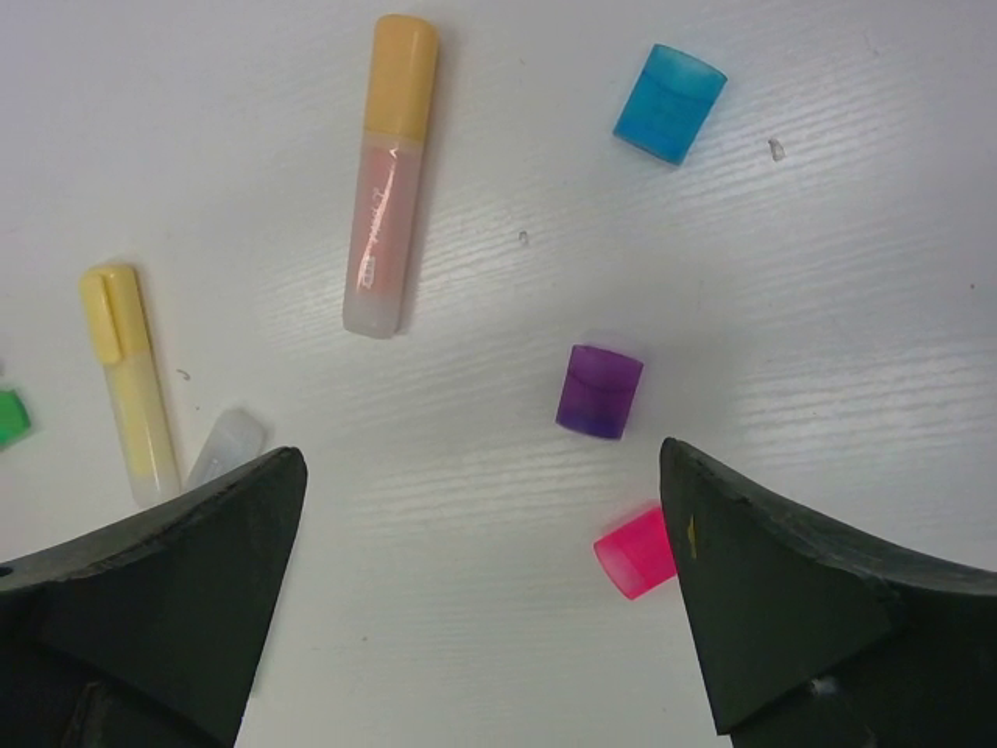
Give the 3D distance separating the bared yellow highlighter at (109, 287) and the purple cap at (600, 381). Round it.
roughly 22 centimeters
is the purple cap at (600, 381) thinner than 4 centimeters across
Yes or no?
yes
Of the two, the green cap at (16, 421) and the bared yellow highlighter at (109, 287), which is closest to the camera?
I'd say the bared yellow highlighter.
